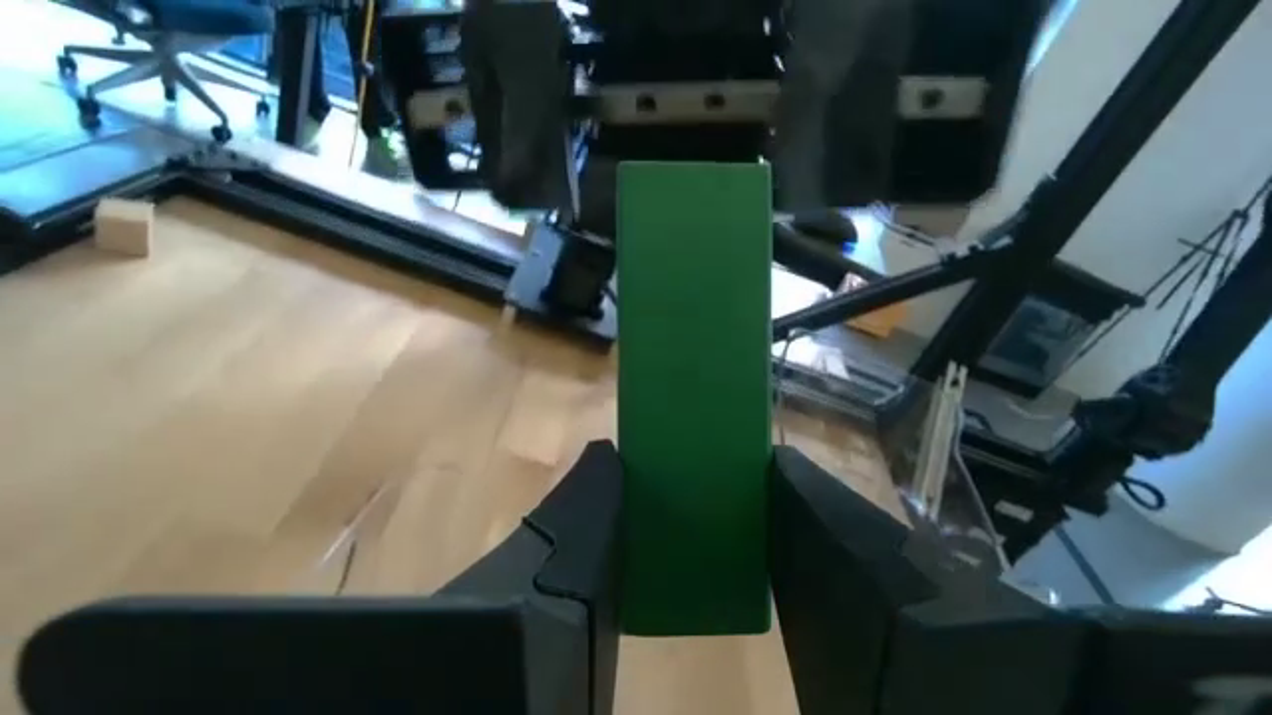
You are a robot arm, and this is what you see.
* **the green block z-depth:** 9.7 cm
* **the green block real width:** 2.3 cm
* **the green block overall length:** 7.1 cm
